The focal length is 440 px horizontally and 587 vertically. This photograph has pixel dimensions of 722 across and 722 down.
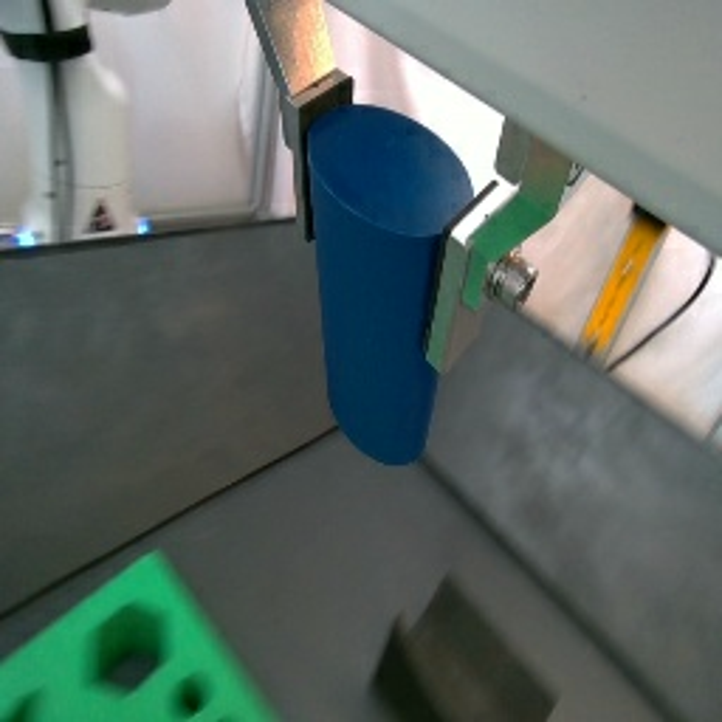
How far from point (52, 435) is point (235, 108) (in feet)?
2.701

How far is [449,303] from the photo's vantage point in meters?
0.114

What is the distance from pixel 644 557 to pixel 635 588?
1.06 inches

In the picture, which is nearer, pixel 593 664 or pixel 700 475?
pixel 593 664

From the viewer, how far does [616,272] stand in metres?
0.568

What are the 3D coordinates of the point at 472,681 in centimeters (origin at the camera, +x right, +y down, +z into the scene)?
(11.0, 21.7, 40.1)

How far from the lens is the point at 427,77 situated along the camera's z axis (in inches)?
28.94

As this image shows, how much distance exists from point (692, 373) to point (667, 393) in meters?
0.034

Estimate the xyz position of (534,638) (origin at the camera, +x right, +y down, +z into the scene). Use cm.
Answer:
(18.9, 21.4, 45.6)

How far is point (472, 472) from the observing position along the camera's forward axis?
560mm

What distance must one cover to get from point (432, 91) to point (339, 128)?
2.240 ft

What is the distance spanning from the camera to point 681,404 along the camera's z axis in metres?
0.577

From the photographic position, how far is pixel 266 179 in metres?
1.057

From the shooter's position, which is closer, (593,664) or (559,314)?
(593,664)

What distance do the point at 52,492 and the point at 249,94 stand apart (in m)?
0.840

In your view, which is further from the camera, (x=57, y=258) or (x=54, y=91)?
(x=54, y=91)

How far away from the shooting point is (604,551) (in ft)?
1.603

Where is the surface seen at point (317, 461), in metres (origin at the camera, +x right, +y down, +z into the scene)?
(-0.043, 0.090, 0.546)

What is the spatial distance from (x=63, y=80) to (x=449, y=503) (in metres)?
0.574

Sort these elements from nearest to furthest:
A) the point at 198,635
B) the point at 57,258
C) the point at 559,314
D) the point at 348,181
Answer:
the point at 348,181, the point at 198,635, the point at 57,258, the point at 559,314

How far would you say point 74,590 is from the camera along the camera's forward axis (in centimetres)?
37.2

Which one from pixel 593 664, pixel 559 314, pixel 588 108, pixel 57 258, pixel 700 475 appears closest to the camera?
pixel 588 108

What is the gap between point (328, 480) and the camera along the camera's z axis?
0.530 m
